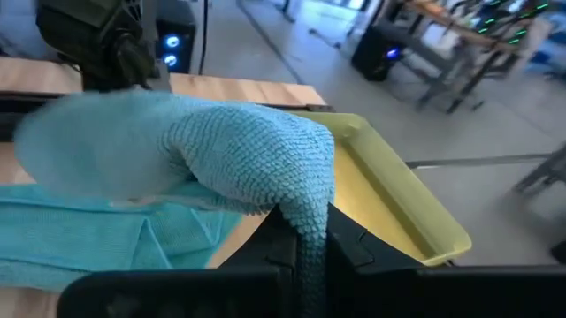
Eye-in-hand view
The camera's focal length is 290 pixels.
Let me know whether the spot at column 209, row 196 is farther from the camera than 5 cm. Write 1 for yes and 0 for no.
1
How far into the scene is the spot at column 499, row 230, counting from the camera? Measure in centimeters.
Roughly 193.4 cm.
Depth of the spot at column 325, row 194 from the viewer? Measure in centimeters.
Roughly 8.9 cm.
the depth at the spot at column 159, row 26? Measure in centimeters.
Roughly 156.9 cm.
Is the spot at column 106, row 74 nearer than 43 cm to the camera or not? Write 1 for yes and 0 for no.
1
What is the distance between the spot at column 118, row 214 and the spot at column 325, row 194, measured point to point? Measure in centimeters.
Roughly 26.4 cm.
